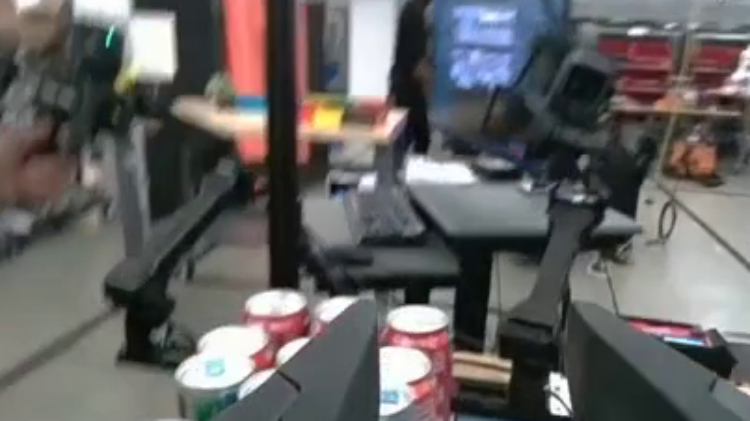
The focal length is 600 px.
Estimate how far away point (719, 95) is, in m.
4.97
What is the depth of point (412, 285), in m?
1.25
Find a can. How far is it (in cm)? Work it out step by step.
Location: (209, 373)
Edge pixels: (179, 388), (239, 388)
Size in pixels = 239 − 179 = 60 px
Real size ≈ 4.0 cm
Distance = focal length × real size ÷ size in pixels = 600 × 4.0 ÷ 60 = 40.0 cm
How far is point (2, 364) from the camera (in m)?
2.38
